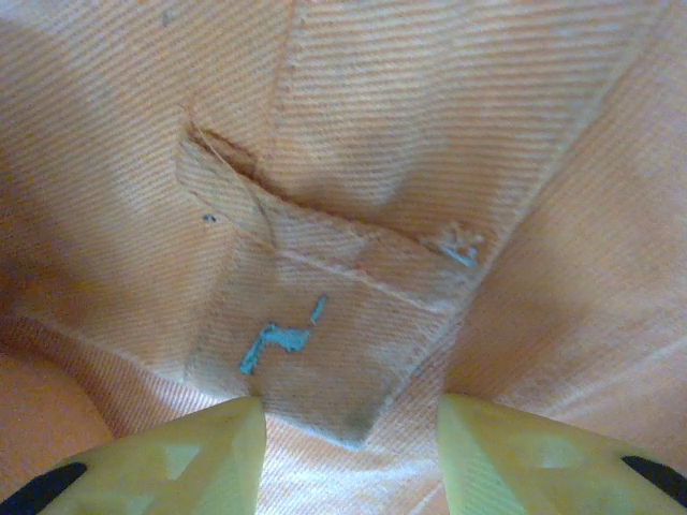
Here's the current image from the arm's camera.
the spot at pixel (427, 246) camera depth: 7.6 centimeters.
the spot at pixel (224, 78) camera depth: 7.1 centimeters.
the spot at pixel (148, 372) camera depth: 10.3 centimeters.
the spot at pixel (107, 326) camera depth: 9.9 centimeters.
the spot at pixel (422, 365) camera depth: 8.7 centimeters.
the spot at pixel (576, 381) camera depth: 8.1 centimeters.
